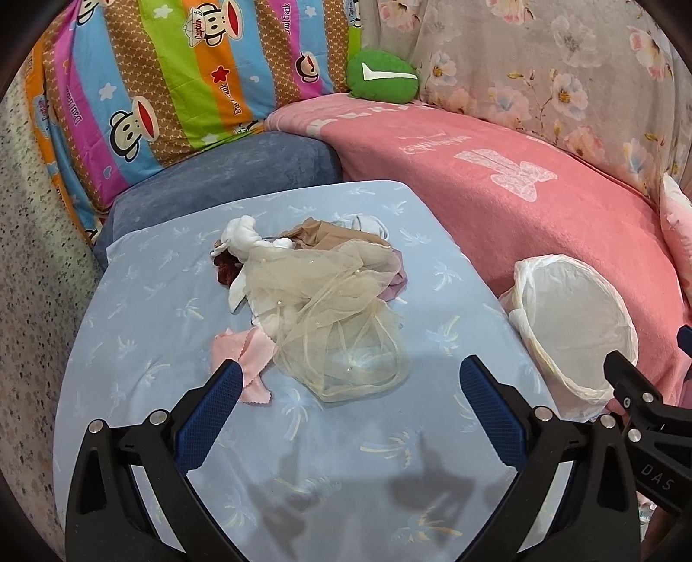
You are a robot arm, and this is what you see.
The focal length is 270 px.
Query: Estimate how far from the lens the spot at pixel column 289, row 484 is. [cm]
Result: 17.4cm
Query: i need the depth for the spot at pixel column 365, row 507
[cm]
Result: 16.0cm
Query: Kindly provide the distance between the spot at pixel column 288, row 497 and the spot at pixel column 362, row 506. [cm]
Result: 6.2cm
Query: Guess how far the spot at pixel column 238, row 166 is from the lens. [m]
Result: 0.679m
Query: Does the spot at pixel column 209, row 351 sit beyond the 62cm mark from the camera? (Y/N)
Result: N
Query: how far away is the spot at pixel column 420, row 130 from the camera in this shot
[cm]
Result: 68.3cm
